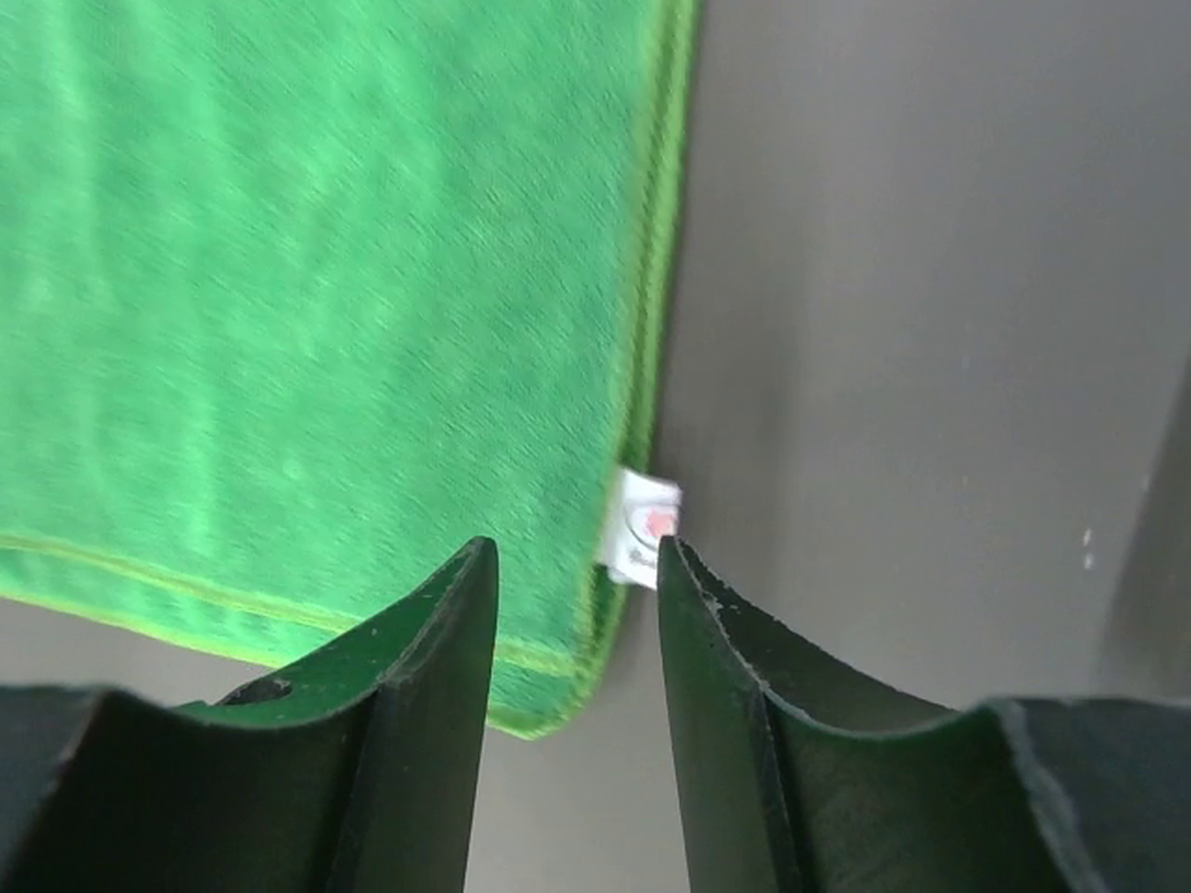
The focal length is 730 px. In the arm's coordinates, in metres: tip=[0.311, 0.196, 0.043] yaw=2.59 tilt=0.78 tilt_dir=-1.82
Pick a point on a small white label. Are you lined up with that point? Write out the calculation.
Small white label: at (642, 506)
Where the gripper would land if lowered straight down: (607, 525)
Offset right in the picture ~ 0.009 m
Offset up in the picture ~ 0.005 m
Picture right, in the arm's axes = (cos(yaw), sin(yaw)) = (cos(2.59), sin(2.59)) = (-0.852, 0.524)
Picture up, in the arm's axes = (-sin(yaw), cos(yaw)) = (-0.524, -0.852)
Move = offset right * picture right + offset up * picture up = 0.009 * (-0.852, 0.524) + 0.005 * (-0.524, -0.852) = (-0.010, 0.000) m
New position = tip + move = (0.311, 0.196) + (-0.010, 0.000) = (0.301, 0.196) m
Length of the move = sqrt((-0.010)**2 + 0.000**2) = 0.010 m
Lined up (within 0.02 m)? 0.010 < 0.02, so yes
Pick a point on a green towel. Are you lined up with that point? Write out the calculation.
Green towel: at (337, 250)
Where the gripper would land if lowered straight down: (607, 525)
Offset right in the picture ~ -0.068 m
Offset up in the picture ~ 0.065 m
Picture right, in the arm's axes = (cos(yaw), sin(yaw)) = (cos(2.59), sin(2.59)) = (-0.852, 0.524)
Picture up, in the arm's axes = (-sin(yaw), cos(yaw)) = (-0.524, -0.852)
Move = offset right * picture right + offset up * picture up = -0.068 * (-0.852, 0.524) + 0.065 * (-0.524, -0.852) = (0.024, -0.091) m
New position = tip + move = (0.311, 0.196) + (0.024, -0.091) = (0.335, 0.105) m
Length of the move = sqrt(0.024**2 + (-0.091)**2) = 0.094 m
Lined up (within 0.02 m)? 0.094 >= 0.02, so no
